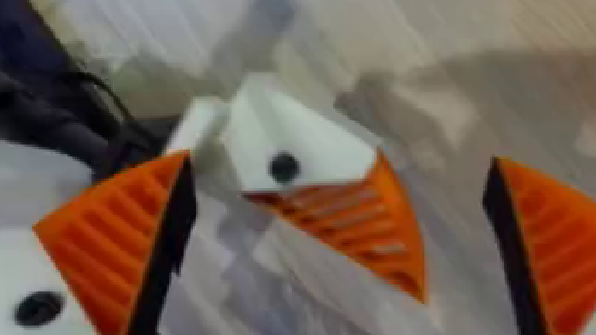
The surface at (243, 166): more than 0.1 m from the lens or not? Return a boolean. true
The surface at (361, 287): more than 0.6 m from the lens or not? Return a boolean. false
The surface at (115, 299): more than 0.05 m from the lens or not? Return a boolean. true
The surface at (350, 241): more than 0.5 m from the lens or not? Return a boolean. false
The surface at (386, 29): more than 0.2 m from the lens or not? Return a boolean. true
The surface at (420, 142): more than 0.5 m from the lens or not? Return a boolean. false
